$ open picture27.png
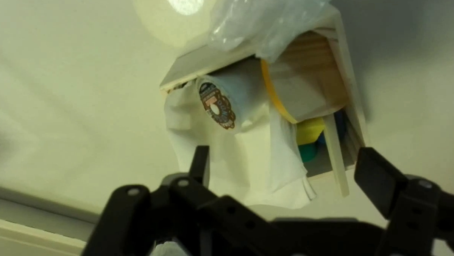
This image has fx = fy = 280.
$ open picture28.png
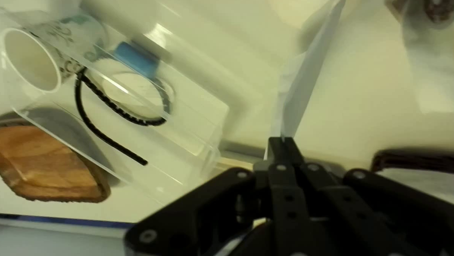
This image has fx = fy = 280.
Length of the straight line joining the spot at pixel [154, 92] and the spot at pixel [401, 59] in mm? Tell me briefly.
Roughly 373 millimeters in a straight line.

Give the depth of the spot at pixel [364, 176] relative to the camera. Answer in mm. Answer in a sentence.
Its depth is about 118 millimeters.

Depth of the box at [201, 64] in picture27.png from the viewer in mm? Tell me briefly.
Maybe 208 millimeters.

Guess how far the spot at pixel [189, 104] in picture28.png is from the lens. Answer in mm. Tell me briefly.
486 millimeters from the camera.

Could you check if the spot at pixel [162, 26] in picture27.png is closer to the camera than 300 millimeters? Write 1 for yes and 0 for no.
1

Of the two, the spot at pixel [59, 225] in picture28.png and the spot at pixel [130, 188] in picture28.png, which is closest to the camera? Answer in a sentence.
It looks like the spot at pixel [130, 188] in picture28.png is nearer.

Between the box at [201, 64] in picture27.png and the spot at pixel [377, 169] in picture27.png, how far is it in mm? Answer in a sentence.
It's about 136 millimeters.

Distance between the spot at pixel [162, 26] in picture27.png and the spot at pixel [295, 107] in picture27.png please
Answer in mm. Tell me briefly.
Best guess: 136 millimeters.

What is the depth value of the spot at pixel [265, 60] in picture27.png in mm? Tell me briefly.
Approximately 192 millimeters.

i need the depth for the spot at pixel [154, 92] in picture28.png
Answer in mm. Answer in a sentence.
That's 493 millimeters.

